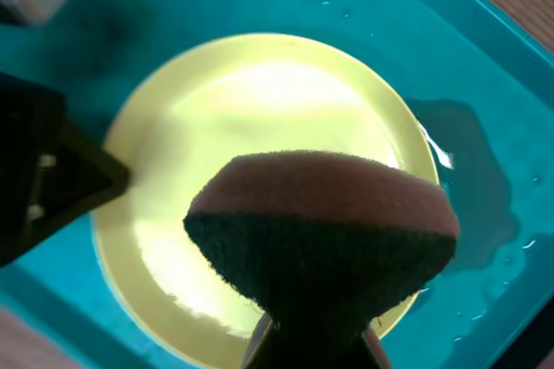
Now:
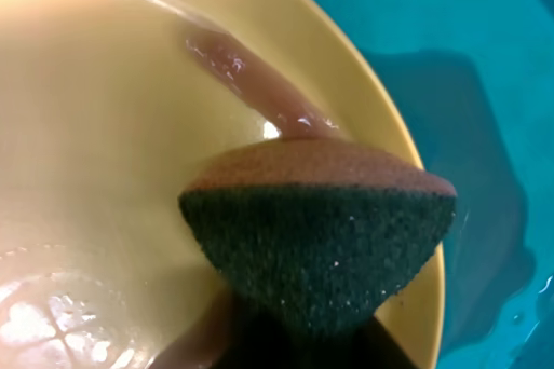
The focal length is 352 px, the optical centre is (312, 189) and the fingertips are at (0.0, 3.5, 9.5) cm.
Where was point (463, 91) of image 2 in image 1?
[466, 121]
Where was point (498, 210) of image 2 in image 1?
[491, 188]
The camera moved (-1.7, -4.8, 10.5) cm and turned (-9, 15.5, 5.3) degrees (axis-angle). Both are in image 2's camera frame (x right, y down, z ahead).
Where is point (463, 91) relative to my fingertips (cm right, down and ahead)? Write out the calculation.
Same point in image 1: (466, 121)
Lens distortion: small
With the camera's turn undone = (466, 121) rotated by (9, -15.5, -5.3) degrees = (357, 59)
Disparity in x = 357 - 463 = -106 px
Pixels from centre = 357 - 312 = 45 px
Depth = (focal length * move right - pixels from centre * move ahead) / disparity = (352 * (-1.7) - 45 * 10.5) / (-106) = (-598.4 - 472.5) / (-106) = -1070.9 / (-106) = 10.1 cm
Right of the camera = (x - centre x) * depth / focal length = (463 - 312) * 10.1 / 352 = 4.3 cm
Down from the camera = (y - centre y) * depth / focal length = (91 - 189) * 10.1 / 352 = -2.8 cm
From the fingertips = (right, down, depth) - fingertips = (4.3, -2.8, 10.1) - (0.0, 3.5, 9.5) = (4.3, -6.3, 0.6) cm
Is that point where the fingertips would close? no
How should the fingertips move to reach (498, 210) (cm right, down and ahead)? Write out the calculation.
Same point in image 1: (491, 188)
Lens distortion: small
With the camera's turn undone = (491, 188) rotated by (9, -15.5, -5.3) degrees = (382, 123)
Disparity in x = 382 - 498 = -116 px
Pixels from centre = 382 - 312 = 70 px
Depth = (focal length * move right - pixels from centre * move ahead) / disparity = (352 * (-1.7) - 70 * 10.5) / (-116) = (-598.4 - 735) / (-116) = -1333.4 / (-116) = 11.5 cm
Right of the camera = (x - centre x) * depth / focal length = (498 - 312) * 11.5 / 352 = 6.1 cm
Down from the camera = (y - centre y) * depth / focal length = (210 - 189) * 11.5 / 352 = 0.7 cm
From the fingertips = (right, down, depth) - fingertips = (6.1, 0.7, 11.5) - (0.0, 3.5, 9.5) = (6.1, -2.8, 2.0) cm
Is that point where the fingertips would close? no
